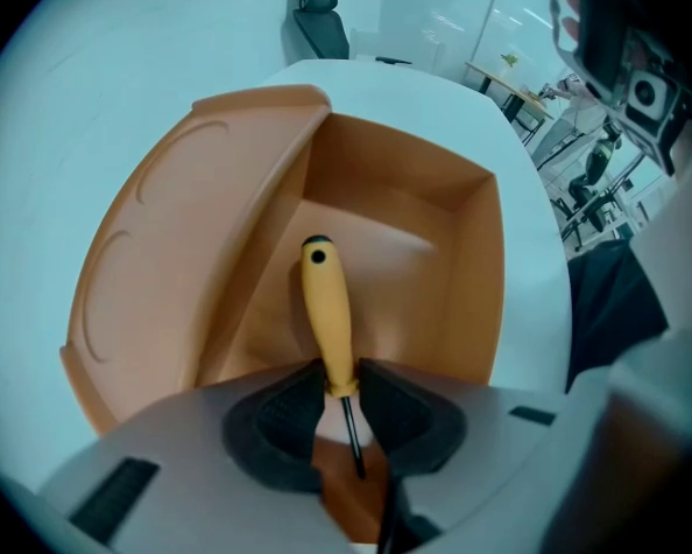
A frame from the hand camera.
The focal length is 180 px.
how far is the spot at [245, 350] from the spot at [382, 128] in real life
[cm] 17.7
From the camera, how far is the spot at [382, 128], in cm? 9.5
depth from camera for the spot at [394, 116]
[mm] 202
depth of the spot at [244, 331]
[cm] 11.0
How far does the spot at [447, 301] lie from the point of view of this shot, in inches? 4.7
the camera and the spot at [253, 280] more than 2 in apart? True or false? true
